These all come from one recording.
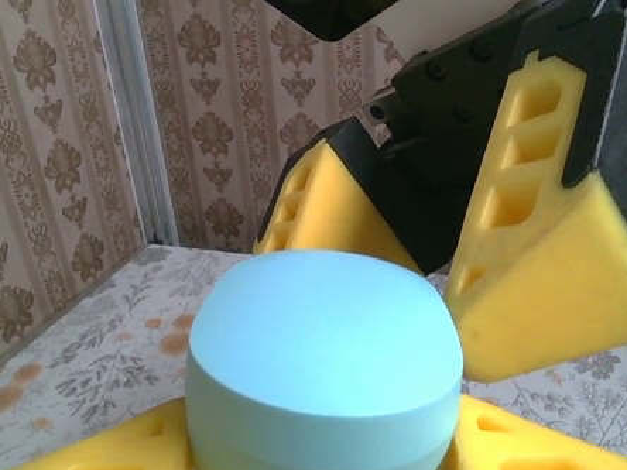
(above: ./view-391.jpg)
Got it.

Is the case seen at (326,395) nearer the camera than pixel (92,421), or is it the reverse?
The case seen at (326,395)

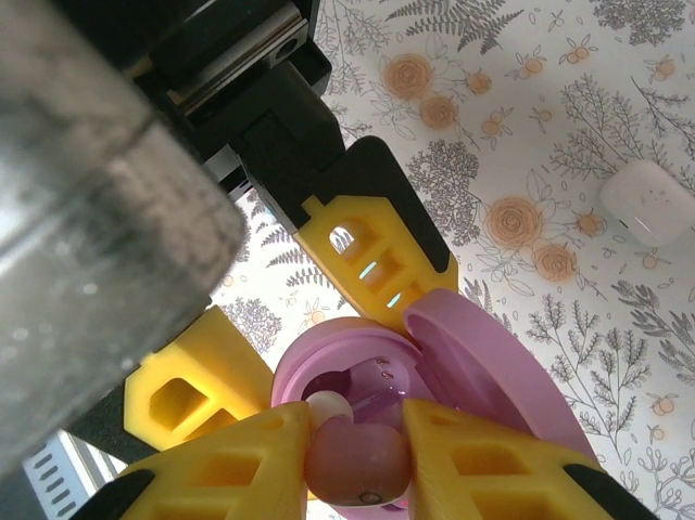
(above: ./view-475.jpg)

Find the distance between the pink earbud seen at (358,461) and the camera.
~7.8 centimetres

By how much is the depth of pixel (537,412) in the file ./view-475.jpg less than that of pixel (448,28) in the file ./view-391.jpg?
9.2 centimetres

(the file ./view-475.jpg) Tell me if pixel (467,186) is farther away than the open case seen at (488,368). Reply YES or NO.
YES

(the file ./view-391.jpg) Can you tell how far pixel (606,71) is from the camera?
~9.7 centimetres

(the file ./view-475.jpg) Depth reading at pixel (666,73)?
~31.7 centimetres

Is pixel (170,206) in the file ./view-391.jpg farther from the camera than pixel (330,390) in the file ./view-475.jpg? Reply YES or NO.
YES

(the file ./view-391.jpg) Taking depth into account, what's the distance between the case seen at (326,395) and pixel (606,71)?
~7.7 centimetres

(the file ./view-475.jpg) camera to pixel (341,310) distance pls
~33.0 centimetres

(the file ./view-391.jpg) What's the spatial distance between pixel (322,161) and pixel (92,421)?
~45.9 centimetres

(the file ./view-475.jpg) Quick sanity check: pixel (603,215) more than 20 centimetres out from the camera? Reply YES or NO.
YES

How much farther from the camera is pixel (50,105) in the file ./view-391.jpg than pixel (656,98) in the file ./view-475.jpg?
36.9 centimetres

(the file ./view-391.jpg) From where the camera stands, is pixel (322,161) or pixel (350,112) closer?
Pixel (322,161)

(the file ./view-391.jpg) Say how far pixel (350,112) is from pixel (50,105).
~38.4 centimetres

